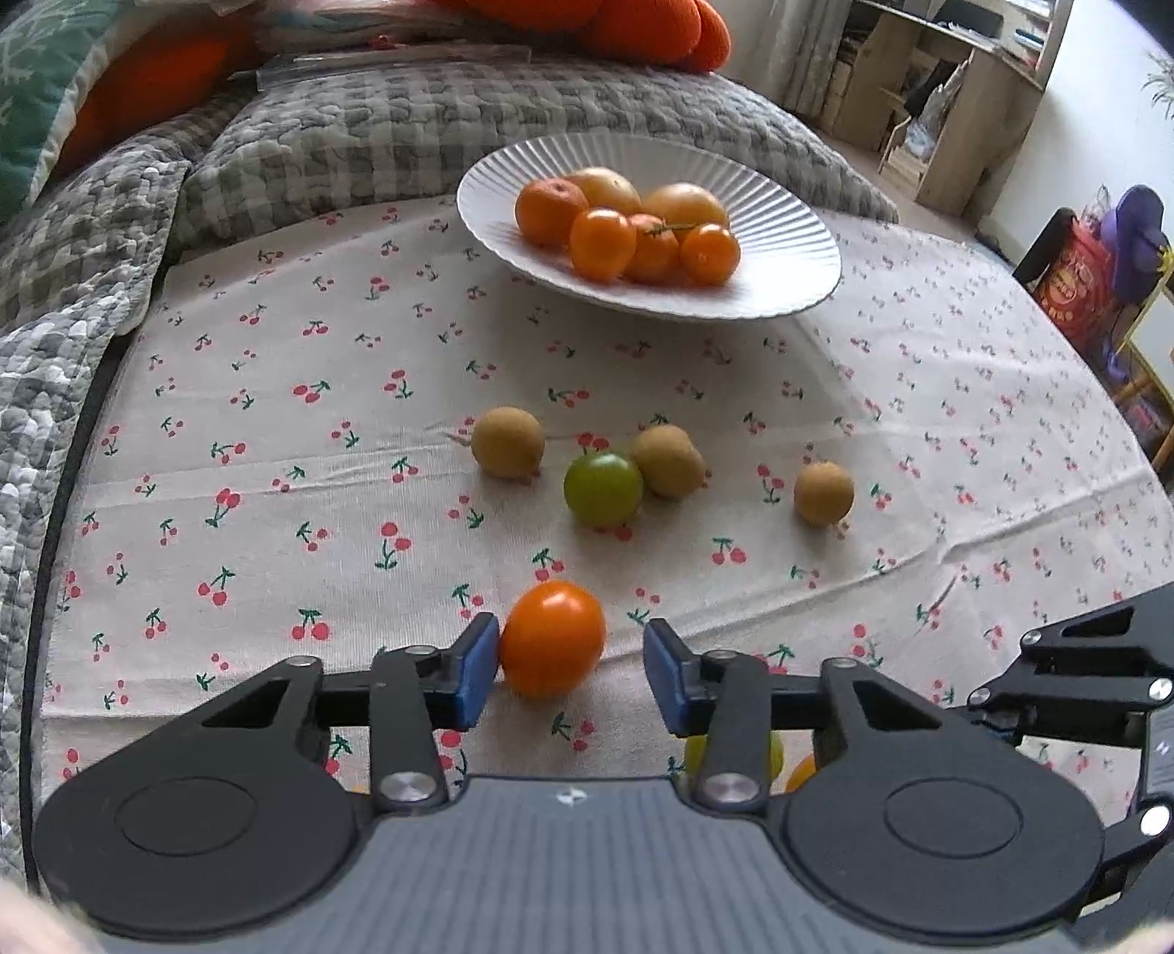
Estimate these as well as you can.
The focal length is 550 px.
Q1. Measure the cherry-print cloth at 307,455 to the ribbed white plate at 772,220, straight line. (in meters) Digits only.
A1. 0.290

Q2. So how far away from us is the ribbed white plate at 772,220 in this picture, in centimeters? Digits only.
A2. 28.9

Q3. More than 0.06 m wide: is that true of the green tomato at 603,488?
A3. No

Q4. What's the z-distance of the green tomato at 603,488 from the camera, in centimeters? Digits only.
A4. 18.6

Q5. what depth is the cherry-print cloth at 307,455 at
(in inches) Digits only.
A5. 8.0

